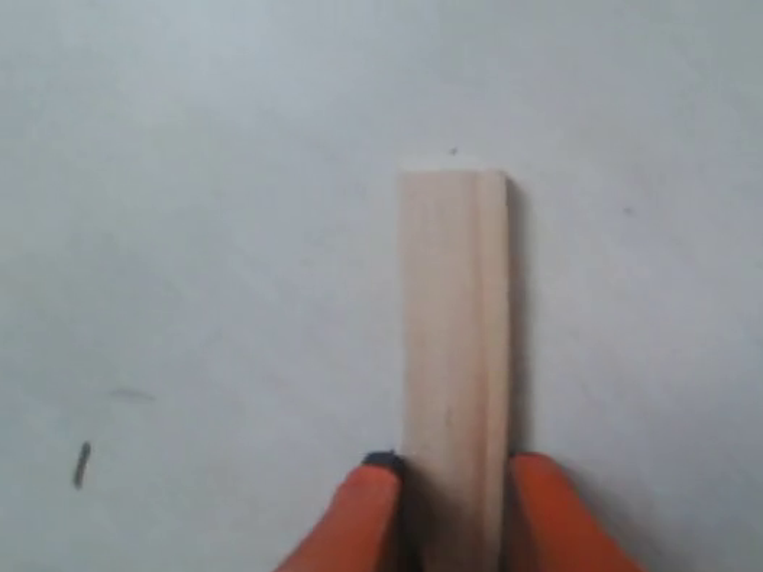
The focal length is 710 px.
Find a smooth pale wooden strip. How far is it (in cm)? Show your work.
Location: (452, 210)
Edges: (404, 432), (507, 432)
Span in the image = 507 - 404 = 103 px
True span ≈ 1.7 cm
Depth = focal length · true span / span in the image = 710 · 1.7 / 103 = 11.7 cm
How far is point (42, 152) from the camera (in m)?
0.12
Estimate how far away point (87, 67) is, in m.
0.12
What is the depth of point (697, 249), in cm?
11.2
